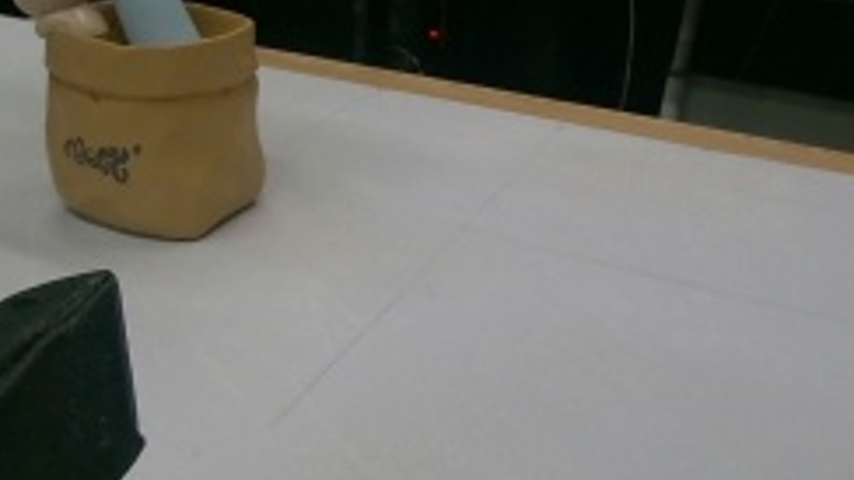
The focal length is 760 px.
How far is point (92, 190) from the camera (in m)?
0.29
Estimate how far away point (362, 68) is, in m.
0.56
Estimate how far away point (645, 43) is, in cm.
164.2
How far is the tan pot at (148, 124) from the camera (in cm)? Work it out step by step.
Physical size: about 7.8 cm
Edge pixels: (47, 120), (253, 120)
Size in pixels = 253 - 47 = 206 px
Distance from the camera = focal length * physical size / size in pixels = 760 * 7.8 / 206 = 28.8 cm
